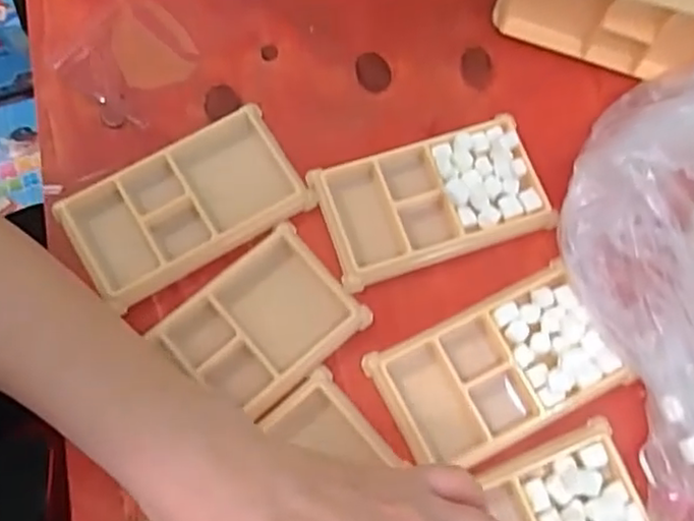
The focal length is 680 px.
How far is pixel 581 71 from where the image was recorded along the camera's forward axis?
0.451m

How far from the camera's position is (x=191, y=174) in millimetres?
419

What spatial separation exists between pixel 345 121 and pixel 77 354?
22.9 cm

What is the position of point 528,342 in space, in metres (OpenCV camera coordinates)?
(0.103, 0.047, 0.386)

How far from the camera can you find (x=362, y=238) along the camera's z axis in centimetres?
43.9

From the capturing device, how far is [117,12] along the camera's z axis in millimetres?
455

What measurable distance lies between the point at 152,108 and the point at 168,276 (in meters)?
0.115

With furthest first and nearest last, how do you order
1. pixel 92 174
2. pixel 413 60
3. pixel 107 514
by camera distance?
pixel 413 60
pixel 92 174
pixel 107 514

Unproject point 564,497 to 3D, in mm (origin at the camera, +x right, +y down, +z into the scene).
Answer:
(116, 126, 362)

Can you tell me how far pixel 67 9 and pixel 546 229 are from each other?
0.341 meters

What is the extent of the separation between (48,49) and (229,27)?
11.6 cm

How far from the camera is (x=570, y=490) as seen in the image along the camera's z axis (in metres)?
0.361

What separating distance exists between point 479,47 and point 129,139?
9.37 inches

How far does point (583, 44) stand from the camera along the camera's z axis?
44.5cm

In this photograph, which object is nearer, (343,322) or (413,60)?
(343,322)

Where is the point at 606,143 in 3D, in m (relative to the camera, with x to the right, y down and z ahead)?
(0.142, -0.064, 0.371)

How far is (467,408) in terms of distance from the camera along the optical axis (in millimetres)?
375

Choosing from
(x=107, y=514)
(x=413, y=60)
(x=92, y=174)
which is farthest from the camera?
(x=413, y=60)

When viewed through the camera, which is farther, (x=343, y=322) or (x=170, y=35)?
(x=170, y=35)

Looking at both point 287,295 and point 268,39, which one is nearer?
point 287,295

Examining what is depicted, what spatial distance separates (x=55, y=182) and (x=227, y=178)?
0.105 meters

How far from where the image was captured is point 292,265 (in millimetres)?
405

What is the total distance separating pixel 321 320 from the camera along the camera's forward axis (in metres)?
0.384
